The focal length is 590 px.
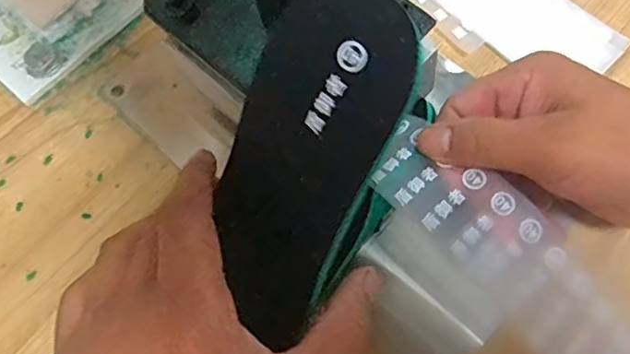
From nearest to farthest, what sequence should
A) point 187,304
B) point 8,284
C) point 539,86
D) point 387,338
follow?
1. point 187,304
2. point 539,86
3. point 387,338
4. point 8,284

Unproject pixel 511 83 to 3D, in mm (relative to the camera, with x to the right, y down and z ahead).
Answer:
(85, -40, 247)

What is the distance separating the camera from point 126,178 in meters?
0.32

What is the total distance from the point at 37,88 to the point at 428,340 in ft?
0.82

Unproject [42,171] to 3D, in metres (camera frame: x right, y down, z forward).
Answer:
(-0.142, -0.004, 0.326)

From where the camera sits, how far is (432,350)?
0.27 m

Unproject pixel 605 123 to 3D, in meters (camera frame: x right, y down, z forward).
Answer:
(0.113, -0.021, 0.221)

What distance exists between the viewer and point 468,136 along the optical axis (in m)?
0.24

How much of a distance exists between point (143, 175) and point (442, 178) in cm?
16.1

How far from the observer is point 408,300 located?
279 millimetres

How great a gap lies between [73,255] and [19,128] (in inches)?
3.24

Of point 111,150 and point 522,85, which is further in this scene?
point 111,150

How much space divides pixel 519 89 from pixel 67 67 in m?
0.25

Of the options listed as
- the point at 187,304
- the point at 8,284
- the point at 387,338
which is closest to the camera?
the point at 187,304

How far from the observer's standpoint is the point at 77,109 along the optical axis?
338 mm

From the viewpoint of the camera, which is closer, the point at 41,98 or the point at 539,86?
the point at 539,86

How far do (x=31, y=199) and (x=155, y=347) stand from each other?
0.550 feet

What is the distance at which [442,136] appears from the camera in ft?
0.84

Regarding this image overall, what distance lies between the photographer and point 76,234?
31.3cm

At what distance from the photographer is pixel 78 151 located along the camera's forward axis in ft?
1.08

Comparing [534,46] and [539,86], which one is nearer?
[539,86]

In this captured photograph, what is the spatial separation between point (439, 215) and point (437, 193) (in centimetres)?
1.0

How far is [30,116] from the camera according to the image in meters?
0.34
